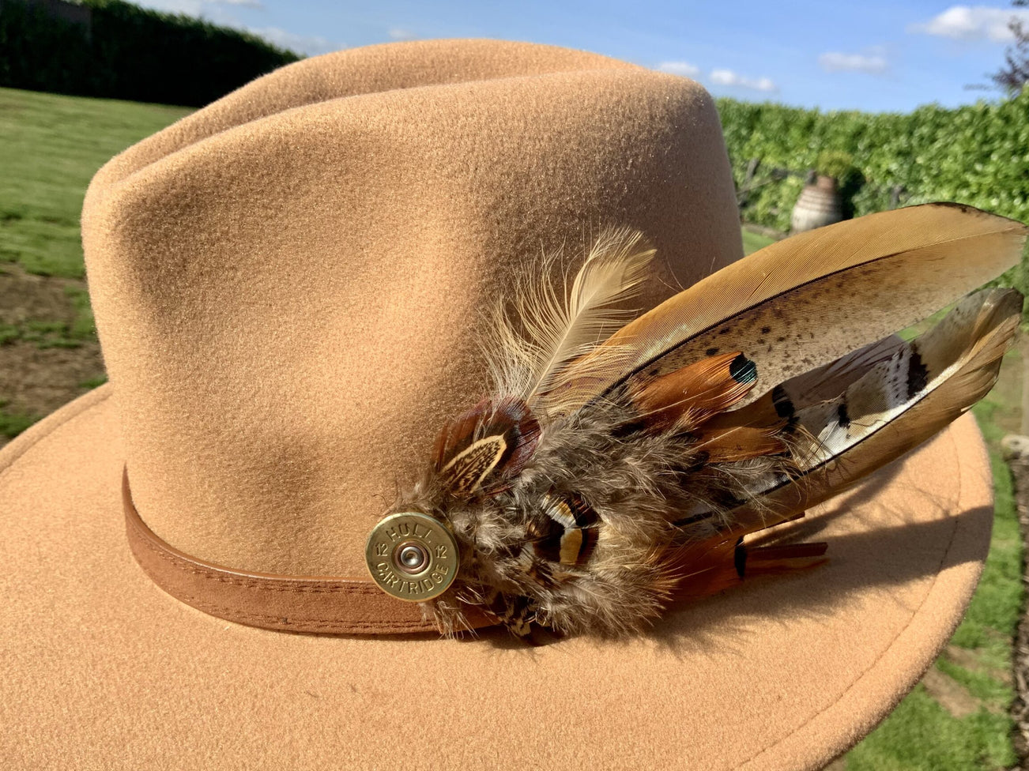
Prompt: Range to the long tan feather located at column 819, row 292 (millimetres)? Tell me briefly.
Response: 240 millimeters.

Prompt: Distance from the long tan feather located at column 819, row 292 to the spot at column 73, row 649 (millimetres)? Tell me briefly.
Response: Straight line: 206 millimeters.

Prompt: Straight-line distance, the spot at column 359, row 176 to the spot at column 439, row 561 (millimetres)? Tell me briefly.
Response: Looks like 95 millimeters.

